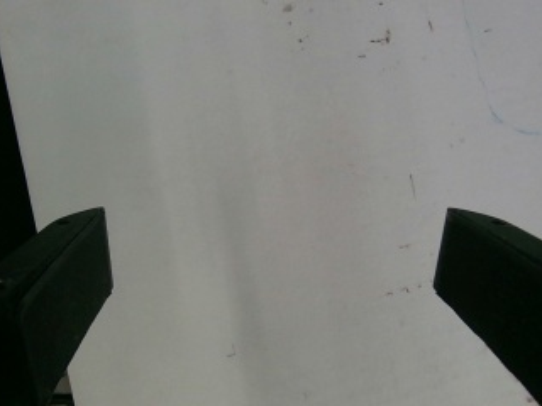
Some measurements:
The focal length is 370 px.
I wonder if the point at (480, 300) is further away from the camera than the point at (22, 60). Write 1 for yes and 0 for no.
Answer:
0
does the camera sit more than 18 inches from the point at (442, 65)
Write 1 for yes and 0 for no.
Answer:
0
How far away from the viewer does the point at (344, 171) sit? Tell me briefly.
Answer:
It's 9.4 inches away.
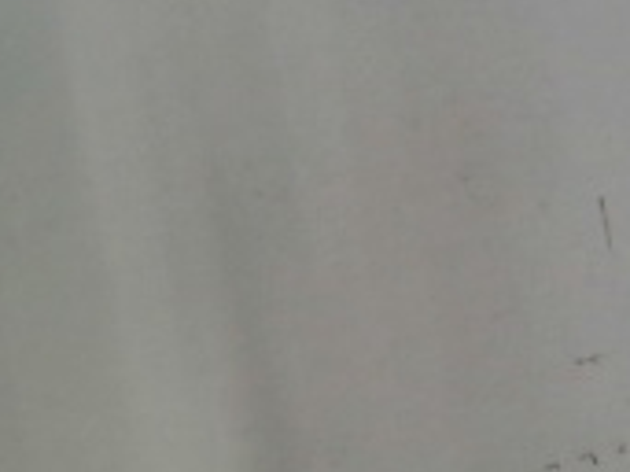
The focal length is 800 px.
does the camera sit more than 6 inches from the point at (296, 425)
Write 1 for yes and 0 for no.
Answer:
1
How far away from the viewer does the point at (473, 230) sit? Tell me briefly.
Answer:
It's 9.1 inches away.
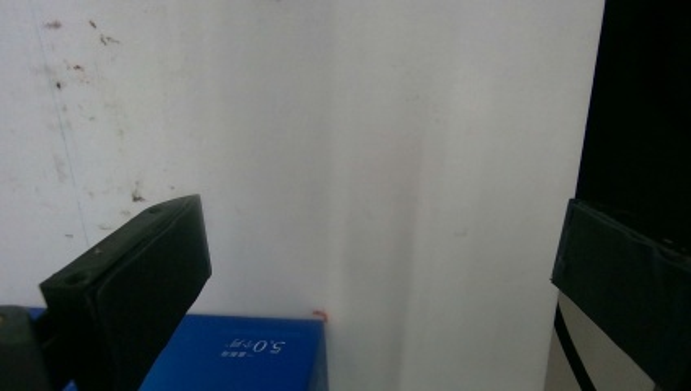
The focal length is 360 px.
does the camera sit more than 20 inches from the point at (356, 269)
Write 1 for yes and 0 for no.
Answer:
0
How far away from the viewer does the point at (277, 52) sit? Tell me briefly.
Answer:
It's 7.4 inches away.
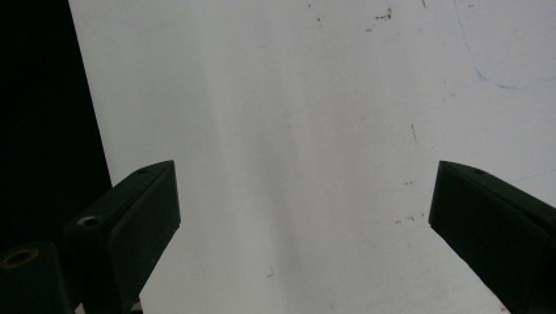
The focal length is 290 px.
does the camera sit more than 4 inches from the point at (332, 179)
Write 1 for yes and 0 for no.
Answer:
1
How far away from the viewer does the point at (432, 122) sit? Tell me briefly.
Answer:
It's 8.9 inches away.
